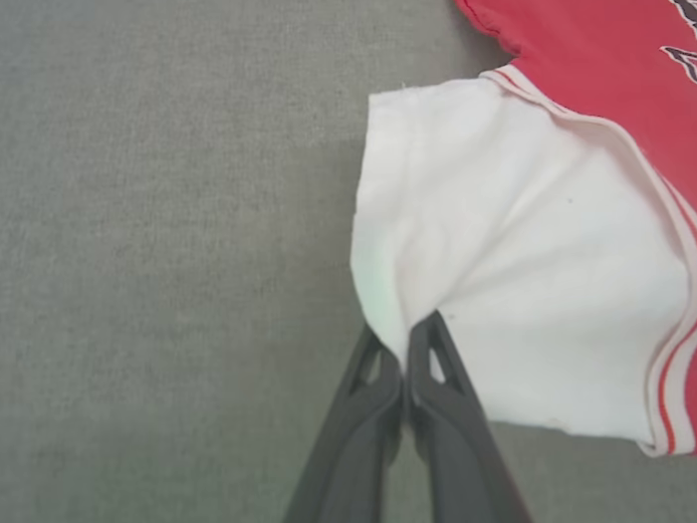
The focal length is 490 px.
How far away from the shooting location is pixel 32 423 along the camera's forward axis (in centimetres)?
20.6

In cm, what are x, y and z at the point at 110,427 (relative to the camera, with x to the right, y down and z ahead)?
(-9.1, 6.4, 20.2)

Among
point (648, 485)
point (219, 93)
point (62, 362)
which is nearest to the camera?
point (648, 485)

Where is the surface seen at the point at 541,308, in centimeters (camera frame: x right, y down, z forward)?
(5.6, 1.4, 13.6)

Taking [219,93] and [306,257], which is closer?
[306,257]

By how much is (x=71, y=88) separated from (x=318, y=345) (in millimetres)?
209

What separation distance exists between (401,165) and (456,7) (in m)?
0.184

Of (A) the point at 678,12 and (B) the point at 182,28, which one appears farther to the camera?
(B) the point at 182,28

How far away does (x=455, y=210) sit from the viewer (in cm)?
14.0

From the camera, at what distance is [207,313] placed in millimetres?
212

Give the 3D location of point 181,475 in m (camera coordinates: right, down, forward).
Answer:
(-0.061, 0.080, 0.193)

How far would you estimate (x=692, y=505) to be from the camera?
171mm

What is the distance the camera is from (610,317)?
0.138m

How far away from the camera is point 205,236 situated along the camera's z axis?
226 mm

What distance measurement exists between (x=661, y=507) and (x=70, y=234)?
10.74 inches

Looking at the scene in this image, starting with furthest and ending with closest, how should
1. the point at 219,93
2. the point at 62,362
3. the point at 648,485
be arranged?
the point at 219,93
the point at 62,362
the point at 648,485

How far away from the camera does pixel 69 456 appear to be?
201 mm

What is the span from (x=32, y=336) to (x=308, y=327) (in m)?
0.115

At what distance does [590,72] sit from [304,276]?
0.159 metres

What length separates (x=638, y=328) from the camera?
0.457 ft

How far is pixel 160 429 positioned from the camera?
19.9 centimetres

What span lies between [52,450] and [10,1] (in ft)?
0.994

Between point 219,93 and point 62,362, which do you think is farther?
point 219,93
